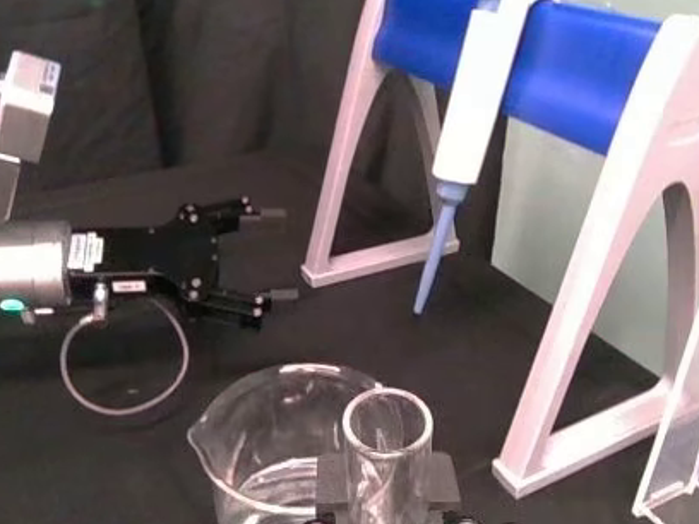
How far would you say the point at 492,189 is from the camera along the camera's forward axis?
1016 millimetres

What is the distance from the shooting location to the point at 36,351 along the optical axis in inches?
20.98

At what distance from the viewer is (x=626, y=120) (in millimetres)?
333

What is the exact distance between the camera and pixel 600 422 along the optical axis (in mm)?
456

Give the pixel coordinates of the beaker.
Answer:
(269, 466)

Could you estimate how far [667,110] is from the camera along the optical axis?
32.1cm

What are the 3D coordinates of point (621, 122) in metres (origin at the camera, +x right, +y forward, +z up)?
(0.135, 0.339, 0.070)

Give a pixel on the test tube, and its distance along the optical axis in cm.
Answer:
[386, 492], 13.8 cm

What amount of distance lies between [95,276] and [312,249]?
23.6cm

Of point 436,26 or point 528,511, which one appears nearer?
point 528,511

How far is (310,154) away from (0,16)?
0.395 metres

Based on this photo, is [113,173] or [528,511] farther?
[113,173]

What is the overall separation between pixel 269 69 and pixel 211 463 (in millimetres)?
666

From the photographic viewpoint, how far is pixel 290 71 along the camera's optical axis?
2.881 feet

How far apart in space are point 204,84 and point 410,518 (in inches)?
30.83

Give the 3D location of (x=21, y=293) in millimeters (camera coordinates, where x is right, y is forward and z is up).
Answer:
(-206, 417, -20)

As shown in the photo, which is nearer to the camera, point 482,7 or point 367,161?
point 482,7

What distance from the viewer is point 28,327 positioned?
0.560m

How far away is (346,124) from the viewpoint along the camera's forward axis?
0.570 meters
